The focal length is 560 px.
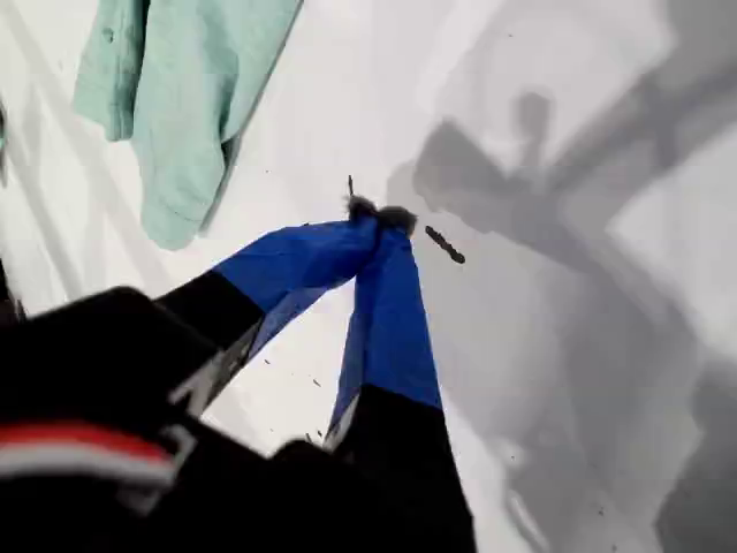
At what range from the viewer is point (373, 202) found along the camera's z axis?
0.553 feet

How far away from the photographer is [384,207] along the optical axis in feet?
0.545

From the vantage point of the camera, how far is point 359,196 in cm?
17.2
